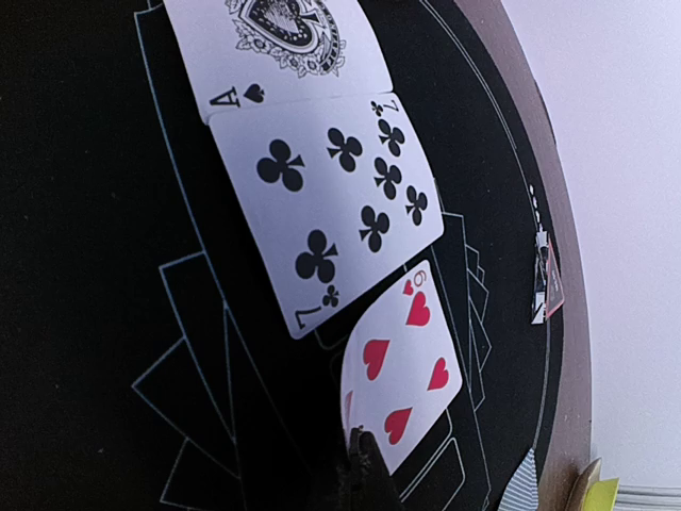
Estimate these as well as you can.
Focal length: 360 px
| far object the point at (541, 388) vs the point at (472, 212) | The point at (541, 388) |
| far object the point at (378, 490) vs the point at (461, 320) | The point at (461, 320) |
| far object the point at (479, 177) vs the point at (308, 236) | The point at (479, 177) |
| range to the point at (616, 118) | 31 centimetres |
